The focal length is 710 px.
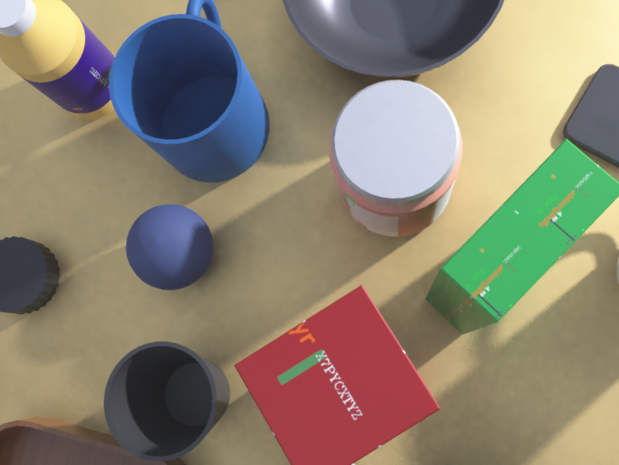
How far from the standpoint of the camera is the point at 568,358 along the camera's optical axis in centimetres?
51.1

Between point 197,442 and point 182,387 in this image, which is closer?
point 197,442

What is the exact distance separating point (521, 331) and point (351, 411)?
0.219 metres

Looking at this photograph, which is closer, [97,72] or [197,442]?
[197,442]

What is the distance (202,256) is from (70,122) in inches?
7.19

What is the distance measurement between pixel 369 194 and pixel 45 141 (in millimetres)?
306

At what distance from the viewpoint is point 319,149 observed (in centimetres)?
56.1

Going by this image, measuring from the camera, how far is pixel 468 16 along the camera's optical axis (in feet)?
1.791

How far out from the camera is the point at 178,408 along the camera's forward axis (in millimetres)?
535

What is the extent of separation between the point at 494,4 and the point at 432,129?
0.480ft

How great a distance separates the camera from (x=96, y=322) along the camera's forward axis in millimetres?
559

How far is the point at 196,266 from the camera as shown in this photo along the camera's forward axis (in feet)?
1.675

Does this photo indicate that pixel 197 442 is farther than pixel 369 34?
No

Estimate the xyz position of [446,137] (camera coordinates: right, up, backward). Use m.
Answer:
(0.084, 0.058, -0.433)

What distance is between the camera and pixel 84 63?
0.517 metres

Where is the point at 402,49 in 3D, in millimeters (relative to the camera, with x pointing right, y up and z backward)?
(74, 145, -561)

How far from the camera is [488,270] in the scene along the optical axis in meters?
0.343
